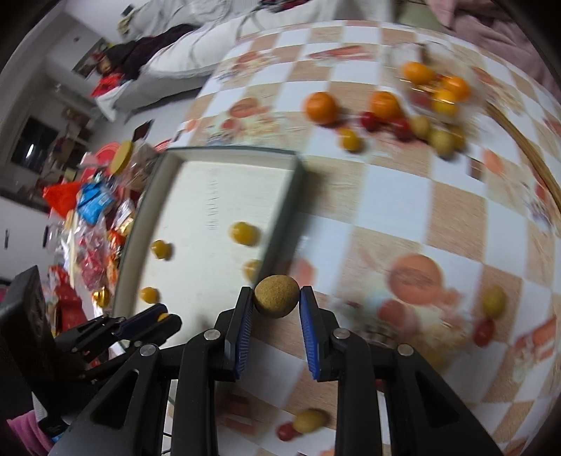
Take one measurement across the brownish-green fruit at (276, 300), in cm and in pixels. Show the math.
True size ≈ 2.4 cm
Edges: (276, 318), (277, 275)
Apparent size = √((277 − 276)² + (318 − 275)²) = 43 px
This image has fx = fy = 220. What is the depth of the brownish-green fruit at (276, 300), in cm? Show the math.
Depth = focal length × true size ÷ apparent size = 220 × 2.4 ÷ 43 = 12.3 cm
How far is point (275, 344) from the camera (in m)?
0.181
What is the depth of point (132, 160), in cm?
44.8
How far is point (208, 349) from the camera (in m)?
0.068
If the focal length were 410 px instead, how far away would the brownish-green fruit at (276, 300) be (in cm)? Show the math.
Depth = focal length × true size ÷ apparent size = 410 × 2.4 ÷ 43 = 22.9 cm
